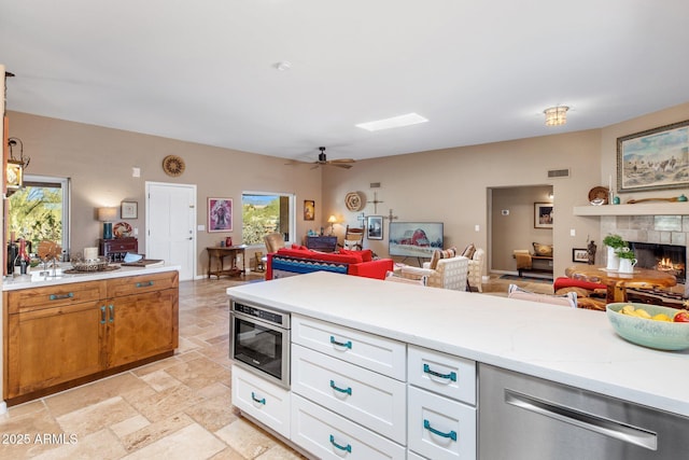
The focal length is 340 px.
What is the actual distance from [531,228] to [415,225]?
284 centimetres

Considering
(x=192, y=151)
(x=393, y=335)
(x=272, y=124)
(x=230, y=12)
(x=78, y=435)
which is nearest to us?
(x=393, y=335)

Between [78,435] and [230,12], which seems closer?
[78,435]

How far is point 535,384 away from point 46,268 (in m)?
3.73

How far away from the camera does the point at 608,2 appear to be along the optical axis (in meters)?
2.52

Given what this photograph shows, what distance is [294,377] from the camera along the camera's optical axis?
74.8 inches

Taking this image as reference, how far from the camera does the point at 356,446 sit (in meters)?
1.63

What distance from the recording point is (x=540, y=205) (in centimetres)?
821

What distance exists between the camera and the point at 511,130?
6.13 meters

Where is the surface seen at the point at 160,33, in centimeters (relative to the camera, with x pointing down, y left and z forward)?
(-169, 158, 295)

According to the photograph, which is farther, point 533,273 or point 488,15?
point 533,273

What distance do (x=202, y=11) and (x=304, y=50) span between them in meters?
0.93

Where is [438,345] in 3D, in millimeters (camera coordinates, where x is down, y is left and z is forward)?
(450, -368, 1339)

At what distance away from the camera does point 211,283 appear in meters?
6.99

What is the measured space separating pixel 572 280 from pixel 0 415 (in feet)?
19.1

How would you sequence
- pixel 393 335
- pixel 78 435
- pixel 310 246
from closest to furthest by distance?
pixel 393 335 → pixel 78 435 → pixel 310 246

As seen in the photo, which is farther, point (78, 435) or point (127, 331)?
point (127, 331)

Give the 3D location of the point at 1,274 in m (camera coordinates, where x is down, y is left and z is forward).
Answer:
(0.30, 2.34, 2.34)

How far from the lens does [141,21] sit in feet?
9.07

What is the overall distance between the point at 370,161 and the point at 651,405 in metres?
8.65

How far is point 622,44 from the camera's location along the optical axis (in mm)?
3096

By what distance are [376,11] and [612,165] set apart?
5373mm

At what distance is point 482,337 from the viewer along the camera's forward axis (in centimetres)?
136
